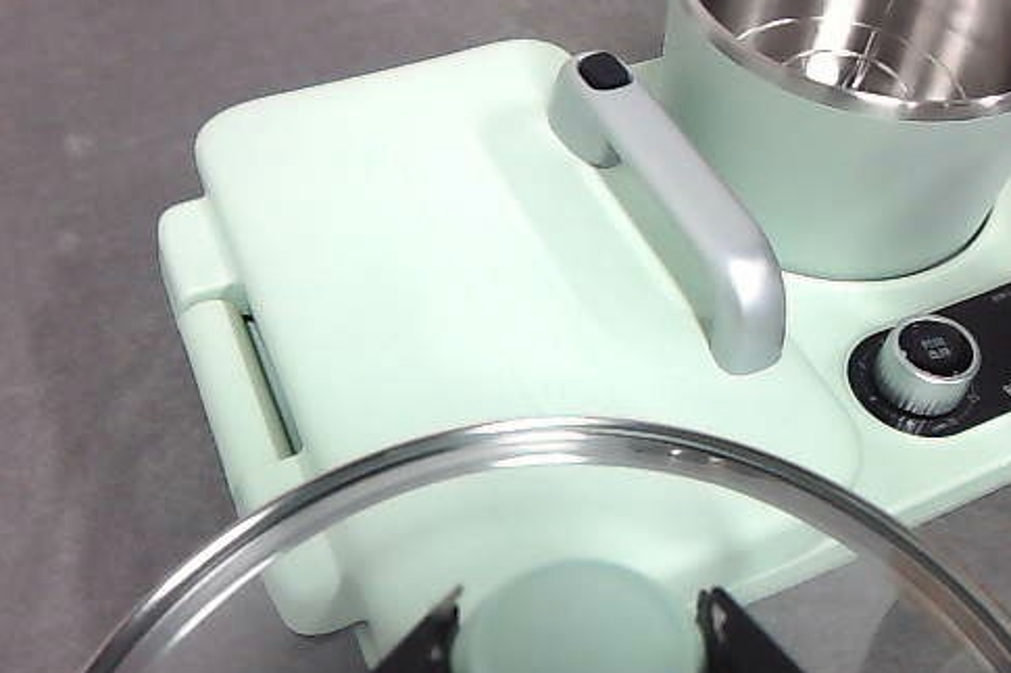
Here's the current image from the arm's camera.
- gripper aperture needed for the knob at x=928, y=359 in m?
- About 0.033 meters
